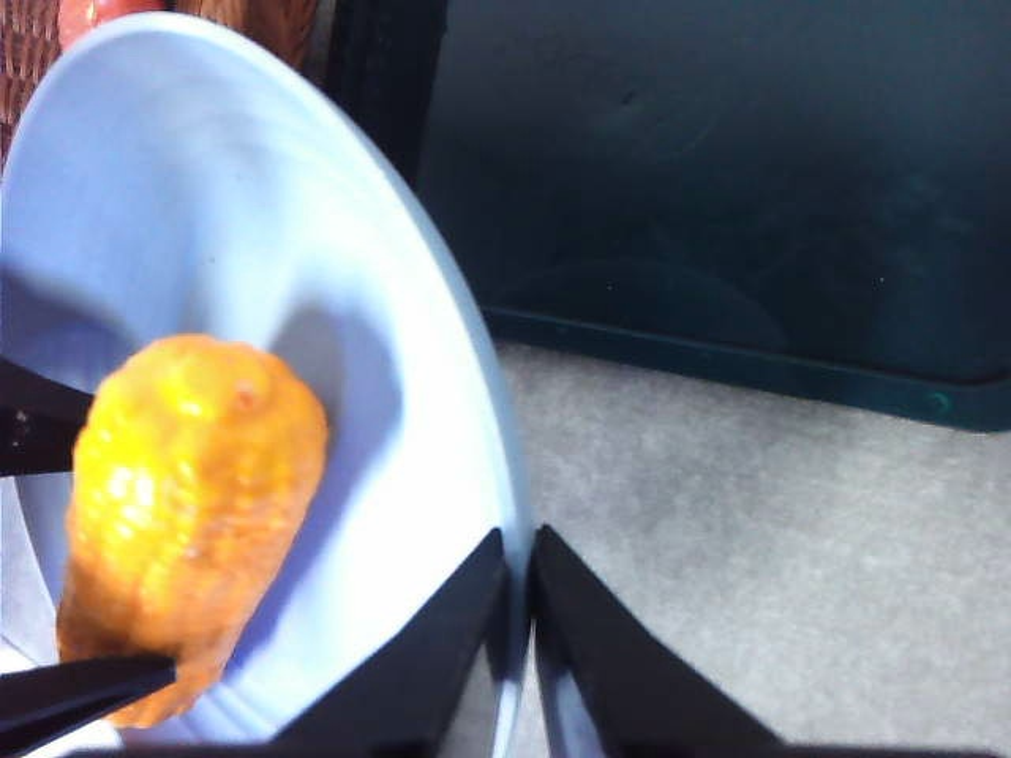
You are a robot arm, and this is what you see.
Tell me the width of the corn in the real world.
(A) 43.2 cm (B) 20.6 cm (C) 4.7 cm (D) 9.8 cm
(C)
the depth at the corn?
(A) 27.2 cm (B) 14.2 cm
(B)
